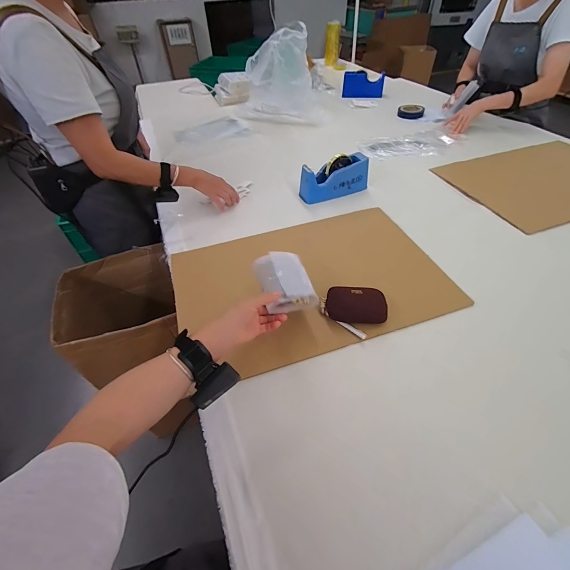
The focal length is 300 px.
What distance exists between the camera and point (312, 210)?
0.866 meters

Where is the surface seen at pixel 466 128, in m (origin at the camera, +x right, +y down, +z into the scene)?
(0.669, -0.575, 1.094)

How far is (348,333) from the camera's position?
1.827 ft

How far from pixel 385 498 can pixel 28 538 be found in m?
0.382

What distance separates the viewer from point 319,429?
451 mm

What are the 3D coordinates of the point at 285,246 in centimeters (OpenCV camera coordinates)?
(0.2, -9.3, 71.7)

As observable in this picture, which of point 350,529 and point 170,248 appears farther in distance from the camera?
point 170,248

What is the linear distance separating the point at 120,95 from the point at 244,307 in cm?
65.3

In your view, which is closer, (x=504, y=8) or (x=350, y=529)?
(x=350, y=529)

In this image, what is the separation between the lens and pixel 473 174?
915mm

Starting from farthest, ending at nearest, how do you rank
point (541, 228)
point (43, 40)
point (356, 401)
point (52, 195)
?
point (52, 195)
point (541, 228)
point (43, 40)
point (356, 401)

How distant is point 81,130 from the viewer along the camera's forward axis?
0.649 meters

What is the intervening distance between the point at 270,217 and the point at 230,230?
0.398 ft

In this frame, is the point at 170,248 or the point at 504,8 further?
the point at 504,8

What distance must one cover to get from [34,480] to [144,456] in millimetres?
342

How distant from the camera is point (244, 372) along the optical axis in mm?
498

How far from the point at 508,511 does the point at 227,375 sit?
402mm

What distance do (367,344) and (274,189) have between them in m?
0.587

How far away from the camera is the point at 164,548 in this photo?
1.530 feet

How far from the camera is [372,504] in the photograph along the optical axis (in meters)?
0.388

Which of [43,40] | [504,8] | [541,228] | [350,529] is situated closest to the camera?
[350,529]

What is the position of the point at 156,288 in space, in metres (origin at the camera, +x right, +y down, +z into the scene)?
(-0.437, 0.011, 1.007)

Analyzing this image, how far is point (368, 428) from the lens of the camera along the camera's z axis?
1.487 feet
